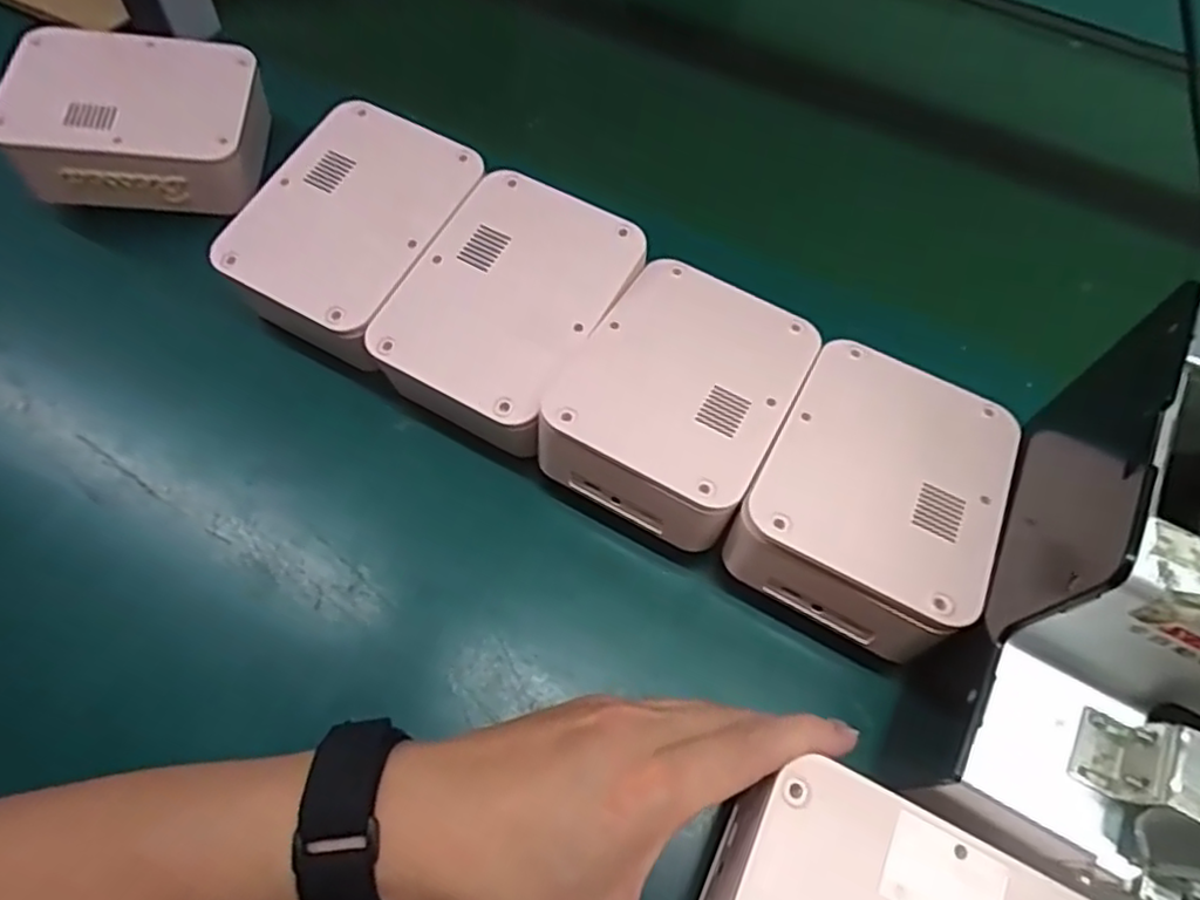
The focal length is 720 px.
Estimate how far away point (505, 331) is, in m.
0.341
